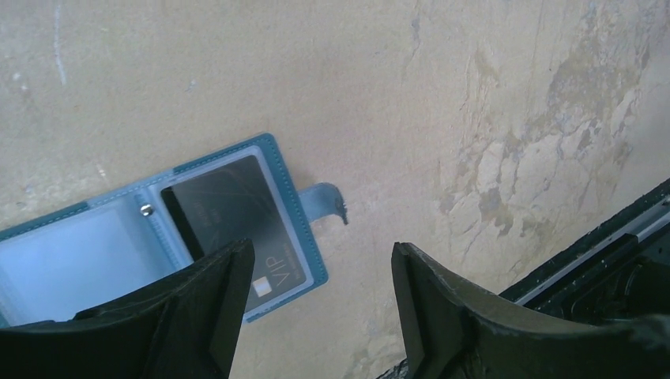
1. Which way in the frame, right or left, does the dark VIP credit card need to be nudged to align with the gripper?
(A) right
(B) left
A
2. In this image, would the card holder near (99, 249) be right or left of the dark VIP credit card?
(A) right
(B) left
B
